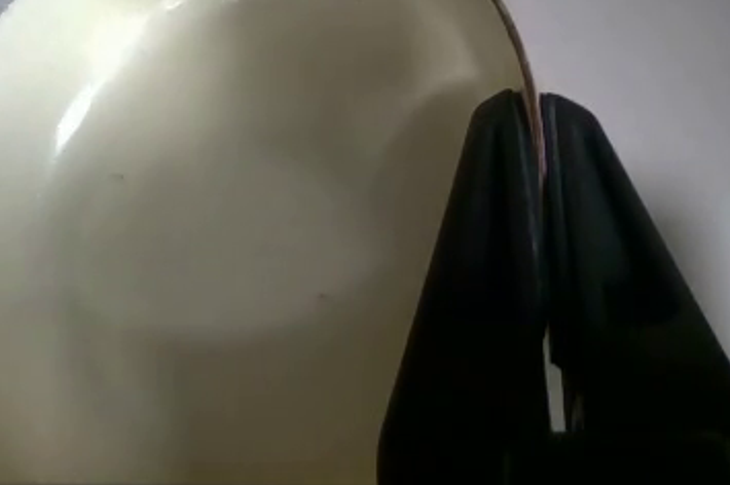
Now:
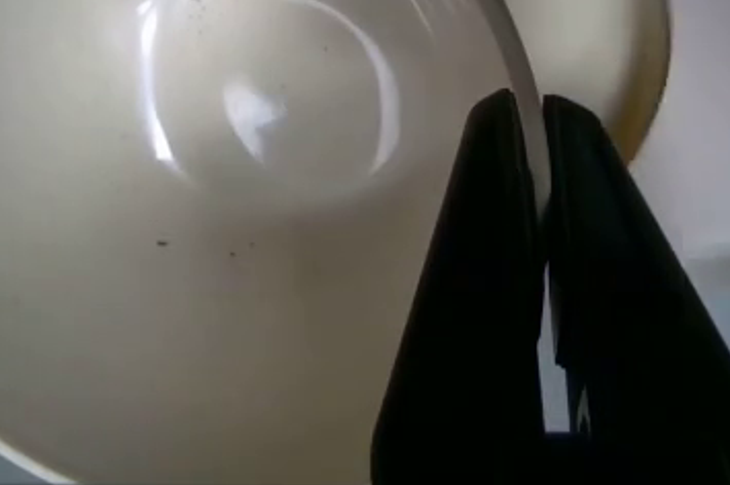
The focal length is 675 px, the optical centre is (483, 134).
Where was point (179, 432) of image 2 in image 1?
out of view
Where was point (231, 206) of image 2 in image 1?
out of view
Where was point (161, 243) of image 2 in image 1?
out of view
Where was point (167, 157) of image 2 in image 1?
out of view
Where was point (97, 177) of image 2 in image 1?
out of view
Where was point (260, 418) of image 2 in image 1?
out of view
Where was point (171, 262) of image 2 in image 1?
out of view
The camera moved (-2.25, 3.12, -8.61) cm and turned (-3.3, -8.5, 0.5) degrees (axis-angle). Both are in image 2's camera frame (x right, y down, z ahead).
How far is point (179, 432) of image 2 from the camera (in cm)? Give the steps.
In image 1: out of view, so can't triangulate
Depth ≈ 16.0 cm
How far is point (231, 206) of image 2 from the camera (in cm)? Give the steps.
In image 1: out of view, so can't triangulate
Depth ≈ 18.6 cm
